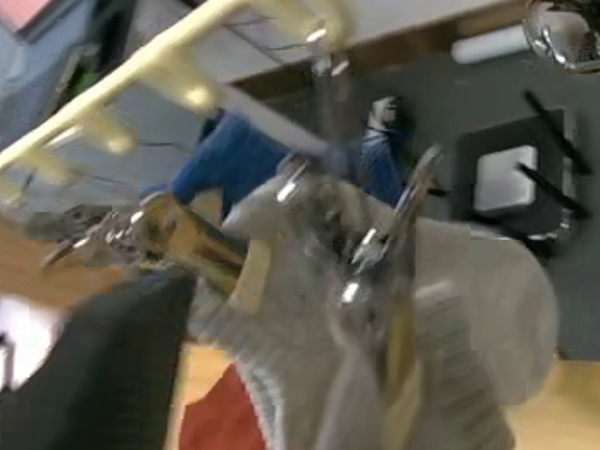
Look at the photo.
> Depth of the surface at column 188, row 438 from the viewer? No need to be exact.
It's 0.50 meters away.
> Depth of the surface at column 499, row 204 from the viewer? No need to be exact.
It's 1.01 meters away.
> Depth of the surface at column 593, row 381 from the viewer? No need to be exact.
It's 0.29 meters away.
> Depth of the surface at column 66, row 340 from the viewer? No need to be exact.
It's 0.08 meters away.
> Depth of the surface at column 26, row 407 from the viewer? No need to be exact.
It's 0.07 meters away.
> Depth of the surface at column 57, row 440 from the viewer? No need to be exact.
It's 0.07 meters away.
